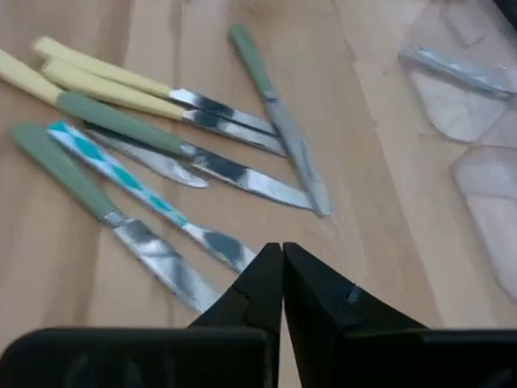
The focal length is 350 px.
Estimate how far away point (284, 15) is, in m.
0.396
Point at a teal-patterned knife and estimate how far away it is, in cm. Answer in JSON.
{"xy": [224, 247], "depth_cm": 23.4}
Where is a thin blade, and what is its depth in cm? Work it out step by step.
Position in the image: (183, 96)
Edge pixels: (172, 92), (273, 128)
Size in the image = √((273 - 172)² + (128 - 92)²) = 107 px
Actual size ≈ 9.0 cm
Depth = focal length × actual size / size in the image = 350 × 9.0 / 107 = 29.4 cm
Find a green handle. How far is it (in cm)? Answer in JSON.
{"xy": [32, 139], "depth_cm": 23.3}
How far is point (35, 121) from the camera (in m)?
0.250
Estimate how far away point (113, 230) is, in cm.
22.3
